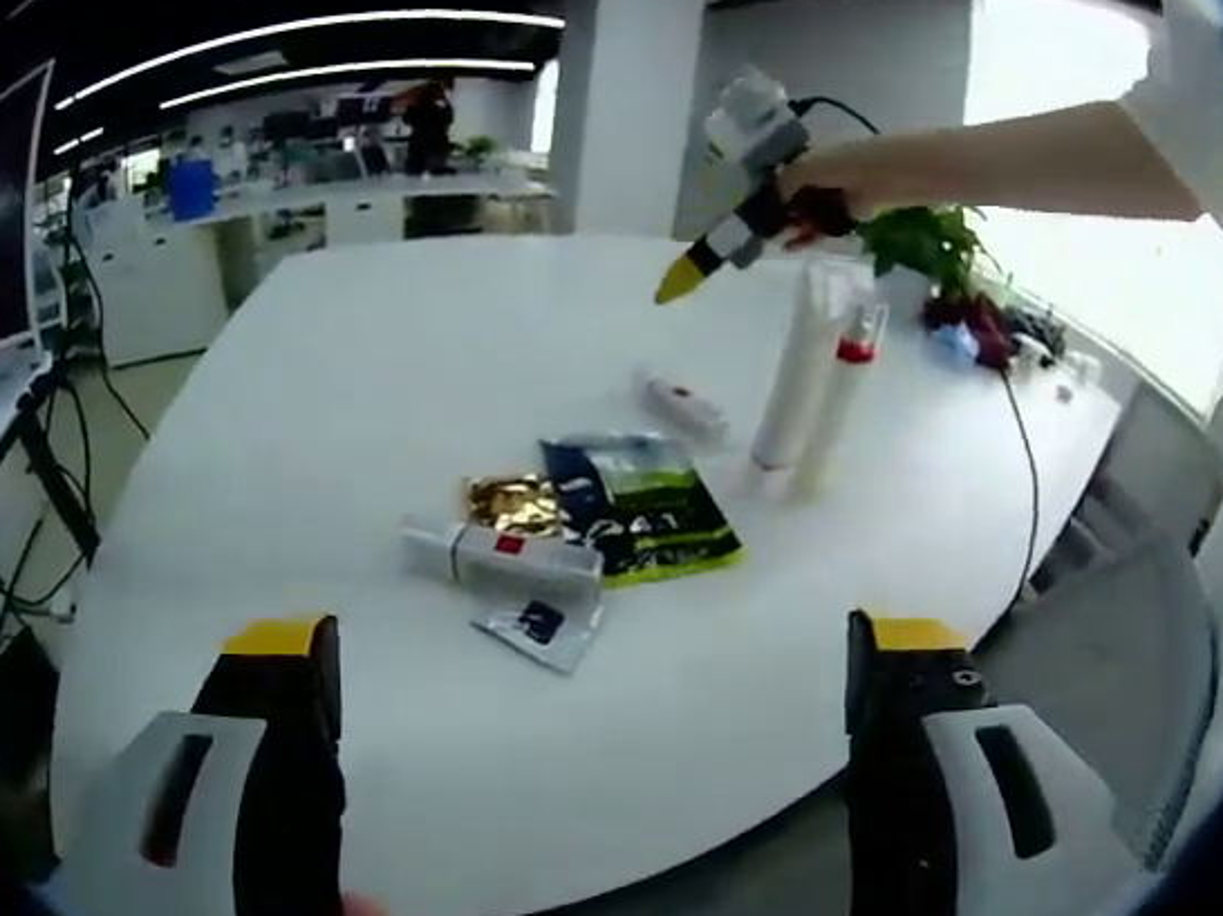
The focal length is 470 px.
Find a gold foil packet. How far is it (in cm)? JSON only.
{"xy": [520, 505], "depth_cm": 32.4}
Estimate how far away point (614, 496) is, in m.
0.338
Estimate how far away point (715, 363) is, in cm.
56.1
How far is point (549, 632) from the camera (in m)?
0.240
